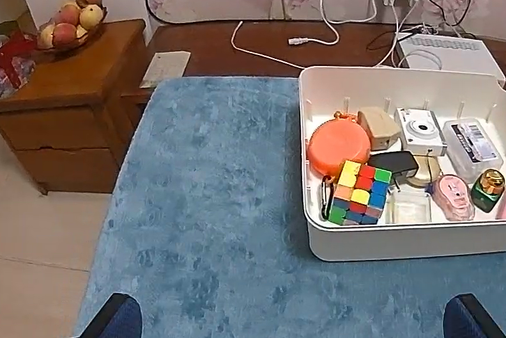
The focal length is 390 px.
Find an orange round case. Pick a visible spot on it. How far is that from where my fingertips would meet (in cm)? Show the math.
Where the fingertips would meet: pixel (287, 293), depth: about 13.1 cm
Orange round case: pixel (339, 144), depth: about 45.9 cm
Ahead = object depth - fingertip depth = 45.9 - 13.1 = 32.8 cm
Right of the fingertips: about 6.0 cm
Down from the fingertips: about -8.8 cm
Straight-line distance = sqrt(ahead^2 + right^2 + down^2) = sqrt(32.8^2 + 6.0^2 + (-8.8)^2) = 34.5 cm
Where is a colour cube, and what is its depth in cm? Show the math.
Location: (358, 194)
Edge pixels: (334, 190), (385, 203)
Span in the image = sqrt((385 - 334)^2 + (203 - 190)^2) = 53 px
Actual span: about 5.5 cm
Distance = focal length * actual span / span in the image = 390 * 5.5 / 53 = 40.5 cm
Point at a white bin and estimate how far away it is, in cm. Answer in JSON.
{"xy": [416, 245], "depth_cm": 38.5}
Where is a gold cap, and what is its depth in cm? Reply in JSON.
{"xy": [487, 189], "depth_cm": 43.3}
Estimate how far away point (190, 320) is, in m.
0.378
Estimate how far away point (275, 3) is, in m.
1.203
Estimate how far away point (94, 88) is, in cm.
90.1
